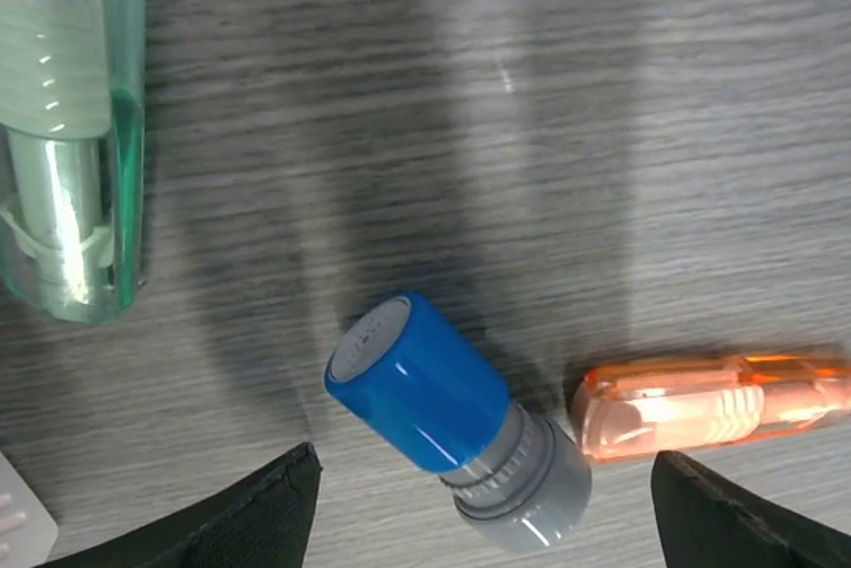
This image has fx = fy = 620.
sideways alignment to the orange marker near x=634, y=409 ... Right 36 millimetres.
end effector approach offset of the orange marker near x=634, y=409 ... 10 millimetres.
